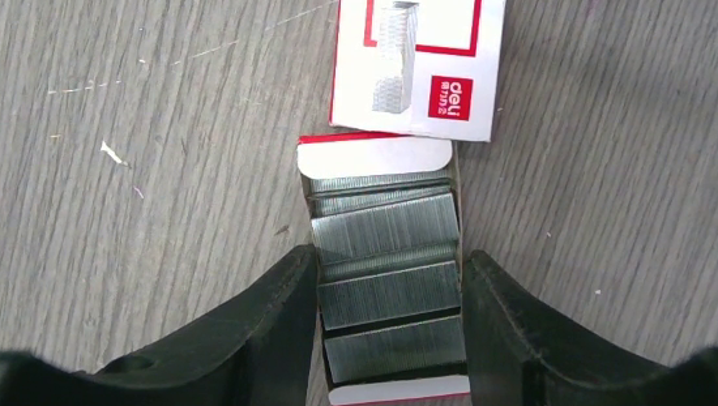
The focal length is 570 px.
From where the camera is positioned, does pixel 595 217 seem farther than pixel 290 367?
Yes

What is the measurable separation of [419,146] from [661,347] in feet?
0.286

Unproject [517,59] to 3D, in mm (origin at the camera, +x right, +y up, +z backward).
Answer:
(41, 37, -142)

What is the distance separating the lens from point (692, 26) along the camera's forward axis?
13.7 centimetres

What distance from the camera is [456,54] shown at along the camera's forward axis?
132 millimetres

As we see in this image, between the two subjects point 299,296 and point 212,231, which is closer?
point 299,296

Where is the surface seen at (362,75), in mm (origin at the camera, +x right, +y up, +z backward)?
(1, 31, -135)

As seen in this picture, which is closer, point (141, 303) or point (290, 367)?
point (290, 367)

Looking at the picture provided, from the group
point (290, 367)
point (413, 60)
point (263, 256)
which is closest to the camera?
point (290, 367)

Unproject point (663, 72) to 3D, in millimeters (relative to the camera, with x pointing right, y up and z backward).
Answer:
(79, 34, -139)

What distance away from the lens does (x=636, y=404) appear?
1.66 inches

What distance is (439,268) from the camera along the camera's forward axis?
14.2 cm

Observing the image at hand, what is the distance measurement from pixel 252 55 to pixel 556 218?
0.090 m

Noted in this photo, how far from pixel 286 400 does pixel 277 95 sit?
7.9 cm

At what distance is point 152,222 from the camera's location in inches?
6.14

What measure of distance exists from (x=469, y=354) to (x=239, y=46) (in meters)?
0.095

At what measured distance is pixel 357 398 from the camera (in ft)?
0.490

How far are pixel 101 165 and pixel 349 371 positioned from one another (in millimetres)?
85

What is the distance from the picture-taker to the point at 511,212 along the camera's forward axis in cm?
14.8

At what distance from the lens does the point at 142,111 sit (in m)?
0.152

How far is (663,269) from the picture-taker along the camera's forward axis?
0.481 ft

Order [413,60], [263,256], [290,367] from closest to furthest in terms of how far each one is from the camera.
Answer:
[290,367], [413,60], [263,256]
